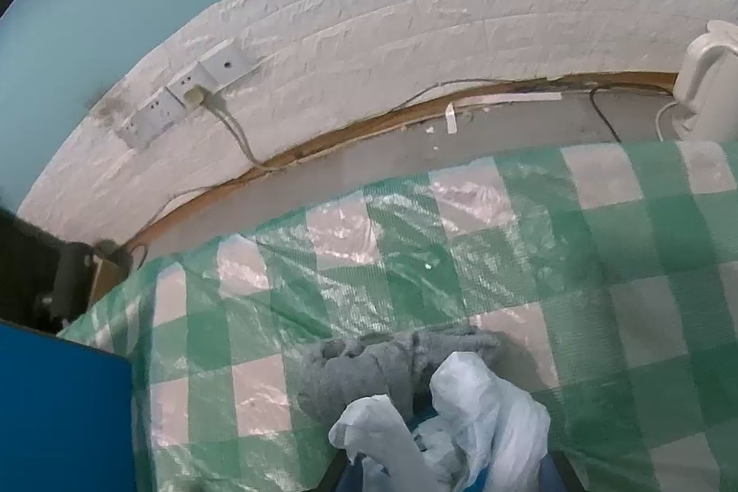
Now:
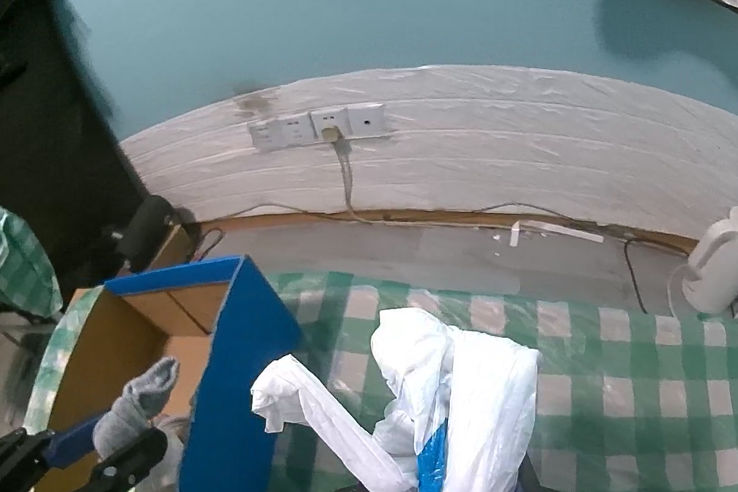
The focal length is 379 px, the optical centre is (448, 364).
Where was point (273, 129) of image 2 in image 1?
[140, 121]
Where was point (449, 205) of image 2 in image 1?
[363, 114]
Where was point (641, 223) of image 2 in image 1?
[602, 65]
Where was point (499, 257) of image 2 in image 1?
[439, 151]
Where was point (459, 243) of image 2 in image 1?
[388, 151]
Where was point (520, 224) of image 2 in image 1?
[453, 106]
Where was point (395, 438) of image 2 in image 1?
moved
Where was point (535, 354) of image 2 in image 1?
moved
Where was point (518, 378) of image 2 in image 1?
moved
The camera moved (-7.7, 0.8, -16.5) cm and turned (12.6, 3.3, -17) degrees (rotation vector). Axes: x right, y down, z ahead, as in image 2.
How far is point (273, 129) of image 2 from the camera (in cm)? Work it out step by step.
In image 1: (140, 121)
Lens distortion: too large to triangulate
Depth ≈ 67.7 cm
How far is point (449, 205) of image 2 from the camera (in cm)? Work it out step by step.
In image 1: (363, 114)
Lens distortion: too large to triangulate
Depth ≈ 87.0 cm
